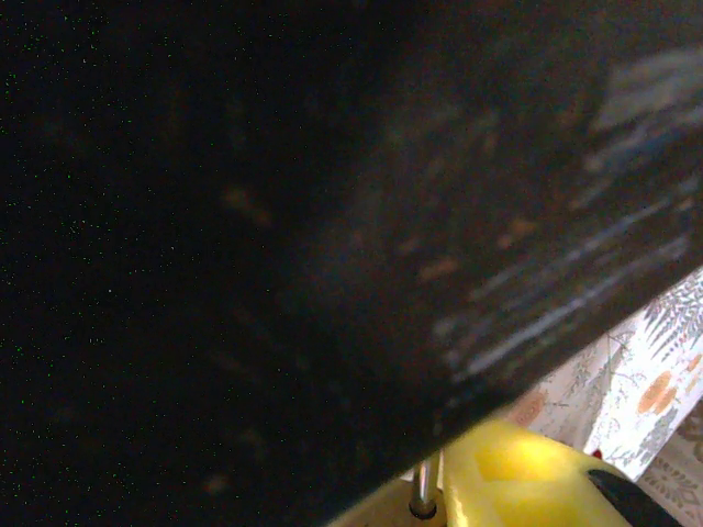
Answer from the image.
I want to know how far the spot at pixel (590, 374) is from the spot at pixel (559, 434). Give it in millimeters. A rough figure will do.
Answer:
46 mm
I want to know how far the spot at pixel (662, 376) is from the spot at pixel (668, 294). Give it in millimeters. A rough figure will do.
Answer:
104 mm
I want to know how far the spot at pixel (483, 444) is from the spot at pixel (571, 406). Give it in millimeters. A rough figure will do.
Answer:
229 mm
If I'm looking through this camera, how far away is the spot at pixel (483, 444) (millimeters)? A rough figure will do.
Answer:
71 mm
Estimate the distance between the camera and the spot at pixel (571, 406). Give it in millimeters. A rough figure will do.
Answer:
262 mm
